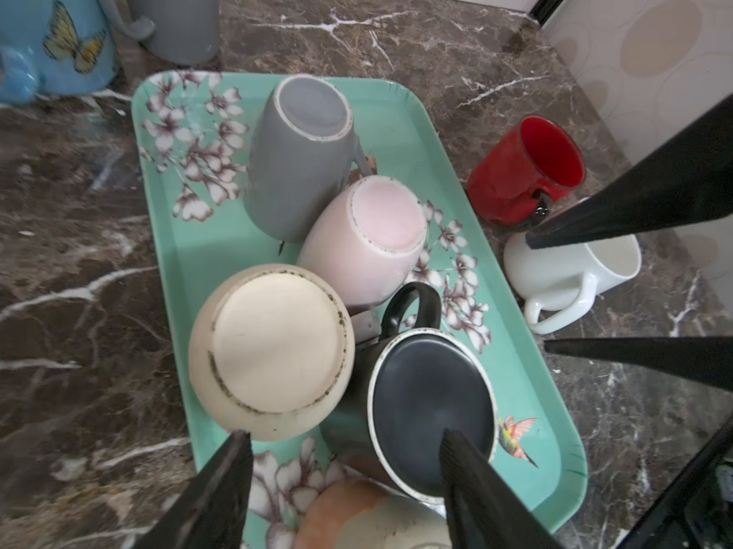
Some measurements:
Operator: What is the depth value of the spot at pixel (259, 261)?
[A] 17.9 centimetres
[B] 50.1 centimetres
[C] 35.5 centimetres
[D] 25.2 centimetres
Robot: [D]
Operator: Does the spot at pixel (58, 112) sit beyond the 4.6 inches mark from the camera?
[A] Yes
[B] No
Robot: [A]
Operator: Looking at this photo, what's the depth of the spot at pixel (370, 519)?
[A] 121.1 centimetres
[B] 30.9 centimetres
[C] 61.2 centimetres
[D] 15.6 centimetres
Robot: [D]
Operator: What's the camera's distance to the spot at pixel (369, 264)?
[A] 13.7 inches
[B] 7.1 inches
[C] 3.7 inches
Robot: [B]
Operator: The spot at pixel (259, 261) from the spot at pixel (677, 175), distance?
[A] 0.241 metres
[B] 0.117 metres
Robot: [A]
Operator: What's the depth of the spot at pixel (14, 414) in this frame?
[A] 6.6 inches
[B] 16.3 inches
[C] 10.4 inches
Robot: [A]
